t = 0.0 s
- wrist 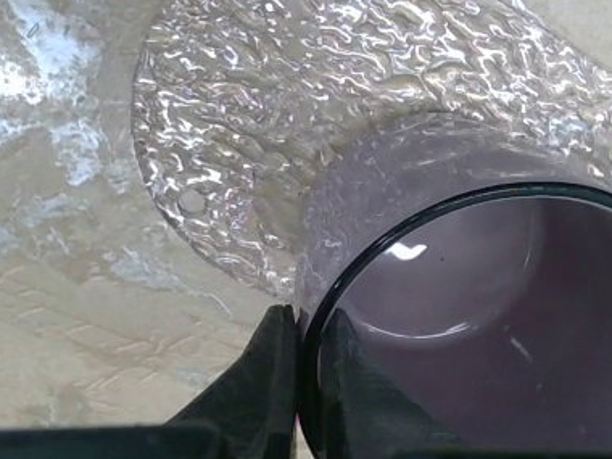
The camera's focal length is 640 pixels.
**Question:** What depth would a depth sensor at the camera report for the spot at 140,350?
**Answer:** 8.9 inches.

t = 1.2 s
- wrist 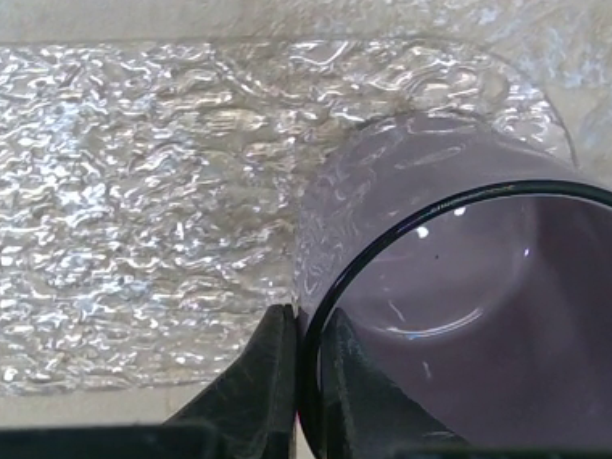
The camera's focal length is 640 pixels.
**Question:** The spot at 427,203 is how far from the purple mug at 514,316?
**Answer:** 3.7 inches.

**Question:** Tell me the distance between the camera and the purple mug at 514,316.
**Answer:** 7.7 inches.

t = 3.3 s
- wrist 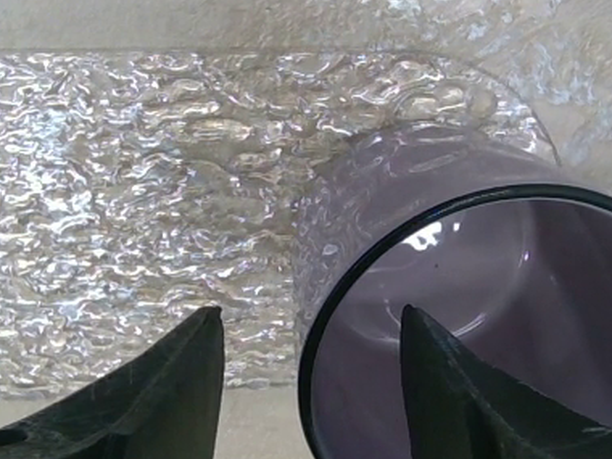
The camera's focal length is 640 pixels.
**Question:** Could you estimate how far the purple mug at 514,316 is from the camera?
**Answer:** 8.0 inches.

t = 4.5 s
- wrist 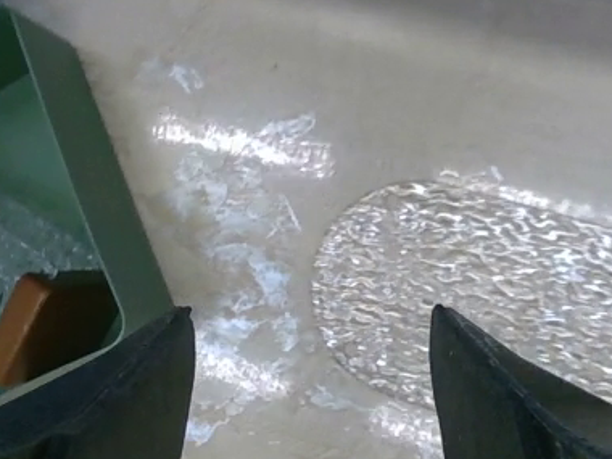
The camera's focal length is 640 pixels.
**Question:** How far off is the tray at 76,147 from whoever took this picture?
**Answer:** 14.0 inches.

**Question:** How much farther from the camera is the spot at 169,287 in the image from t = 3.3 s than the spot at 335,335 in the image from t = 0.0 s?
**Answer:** 3.8 inches.

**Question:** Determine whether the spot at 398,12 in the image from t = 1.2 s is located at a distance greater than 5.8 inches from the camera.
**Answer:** Yes.

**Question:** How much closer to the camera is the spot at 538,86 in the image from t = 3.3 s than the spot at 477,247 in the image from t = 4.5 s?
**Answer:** 5.1 inches.

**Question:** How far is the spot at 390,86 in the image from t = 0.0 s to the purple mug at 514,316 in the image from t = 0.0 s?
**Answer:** 3.2 inches.

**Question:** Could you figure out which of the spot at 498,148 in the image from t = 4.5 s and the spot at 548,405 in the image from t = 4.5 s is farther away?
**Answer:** The spot at 498,148 in the image from t = 4.5 s.

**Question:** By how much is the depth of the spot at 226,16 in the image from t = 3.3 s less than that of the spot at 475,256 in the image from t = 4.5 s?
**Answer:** 5.7 inches.

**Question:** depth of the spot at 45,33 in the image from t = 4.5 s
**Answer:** 14.9 inches.

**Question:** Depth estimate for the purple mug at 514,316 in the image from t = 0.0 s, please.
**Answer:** 7.8 inches.

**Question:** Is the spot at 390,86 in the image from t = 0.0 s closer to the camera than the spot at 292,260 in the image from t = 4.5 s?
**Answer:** Yes.

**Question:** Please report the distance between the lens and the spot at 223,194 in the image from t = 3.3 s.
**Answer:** 8.2 inches.

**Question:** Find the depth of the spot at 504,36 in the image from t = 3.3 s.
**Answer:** 7.8 inches.

